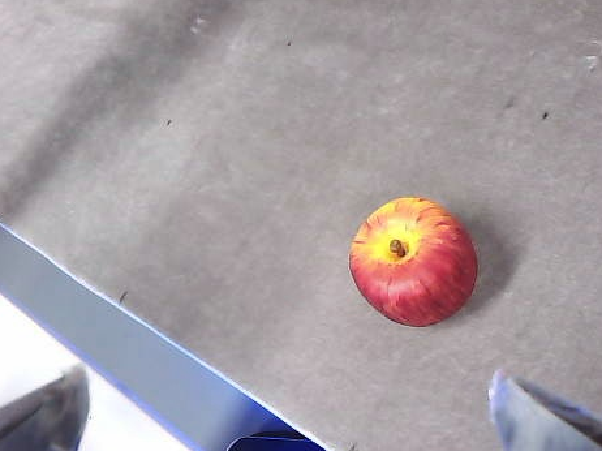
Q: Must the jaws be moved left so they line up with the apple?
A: no
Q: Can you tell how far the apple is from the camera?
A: Approximately 31.6 centimetres.
